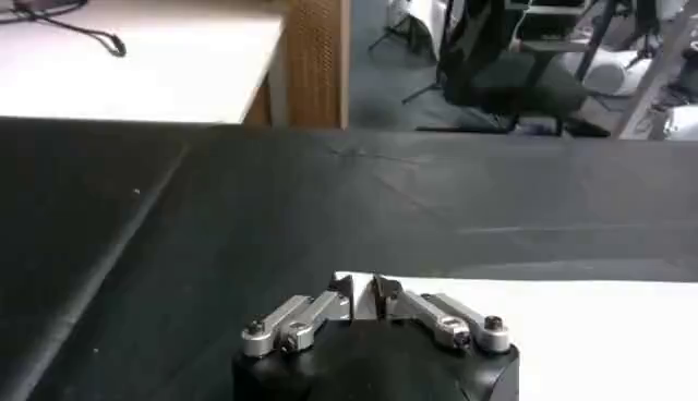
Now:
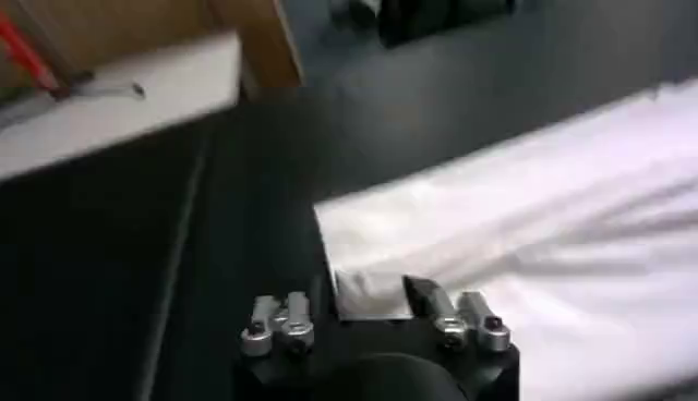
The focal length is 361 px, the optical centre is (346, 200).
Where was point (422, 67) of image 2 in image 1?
[564, 199]
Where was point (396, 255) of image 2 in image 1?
out of view
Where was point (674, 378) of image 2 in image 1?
out of view
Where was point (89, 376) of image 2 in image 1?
out of view
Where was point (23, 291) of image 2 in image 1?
out of view
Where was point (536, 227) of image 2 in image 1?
out of view
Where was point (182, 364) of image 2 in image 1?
out of view
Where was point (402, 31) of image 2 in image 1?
[466, 80]
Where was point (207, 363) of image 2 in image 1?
out of view
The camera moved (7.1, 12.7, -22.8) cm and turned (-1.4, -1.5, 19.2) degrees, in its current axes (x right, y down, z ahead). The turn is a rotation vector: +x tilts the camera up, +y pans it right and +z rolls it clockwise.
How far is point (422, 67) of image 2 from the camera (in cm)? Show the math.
In image 1: (564, 199)
Lens distortion: small
Corrected for the turn = (564, 199) rotated by (1.4, 1.5, -19.2) degrees = (563, 116)
Shift in x = 563 - 422 = 141 px
Pixels from centre = 563 - 346 = 217 px
Depth = (focal length * move right - pixels from centre * move ahead) / shift = (361 * 7.1 - 217 * (-22.8)) / 141 = (2563.1 - (-4947.6)) / 141 = 7510.7 / 141 = 53.3 cm
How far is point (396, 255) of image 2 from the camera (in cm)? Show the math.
In image 1: out of view, so can't triangulate
Estimated depth ≈ 28.2 cm
